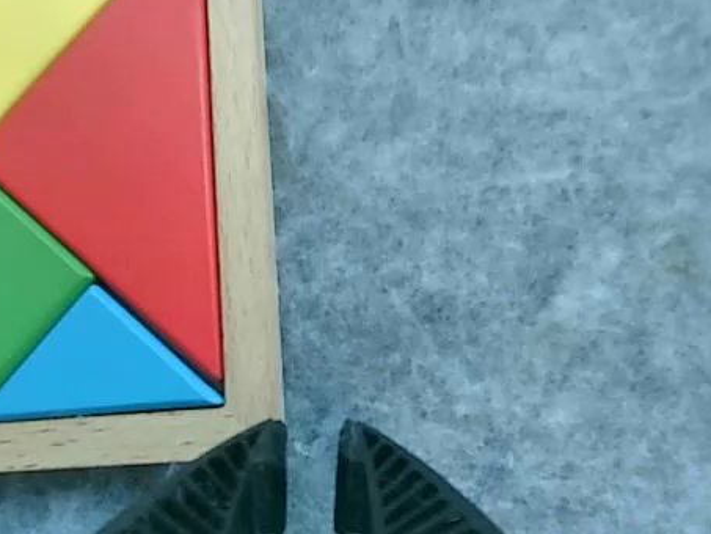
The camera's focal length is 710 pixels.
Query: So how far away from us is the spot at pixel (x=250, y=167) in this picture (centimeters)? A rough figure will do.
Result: 14 centimeters
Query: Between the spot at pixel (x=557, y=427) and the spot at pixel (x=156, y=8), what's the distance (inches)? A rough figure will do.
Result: 5 inches
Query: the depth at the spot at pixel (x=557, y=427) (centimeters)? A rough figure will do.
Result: 14 centimeters
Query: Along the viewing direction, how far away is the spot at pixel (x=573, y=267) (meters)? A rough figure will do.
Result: 0.14 meters
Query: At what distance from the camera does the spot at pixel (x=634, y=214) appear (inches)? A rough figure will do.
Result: 6 inches
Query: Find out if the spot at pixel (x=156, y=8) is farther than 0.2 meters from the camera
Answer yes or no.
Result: no
